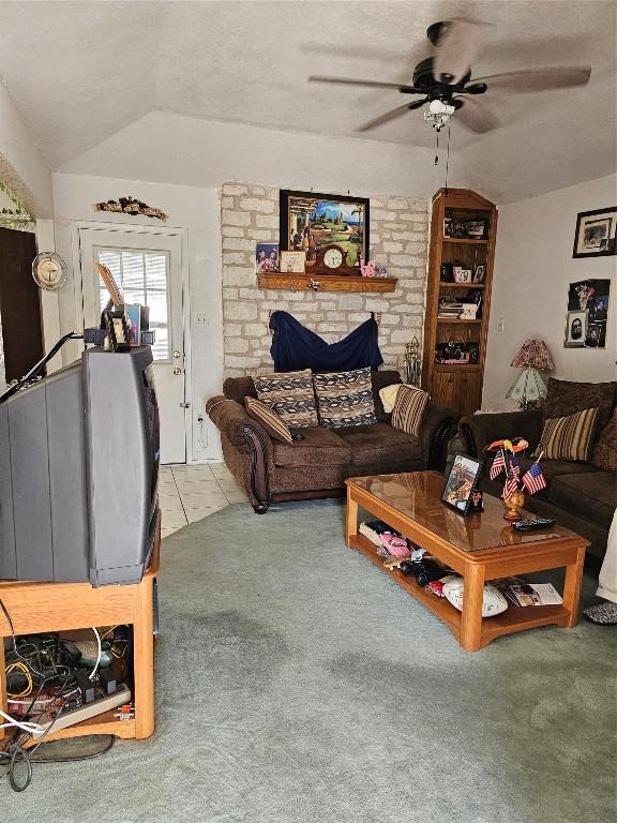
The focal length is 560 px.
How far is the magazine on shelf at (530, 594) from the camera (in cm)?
241.8
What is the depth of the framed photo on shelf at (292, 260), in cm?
481.6
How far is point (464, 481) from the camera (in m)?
2.64
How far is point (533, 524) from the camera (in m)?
2.42
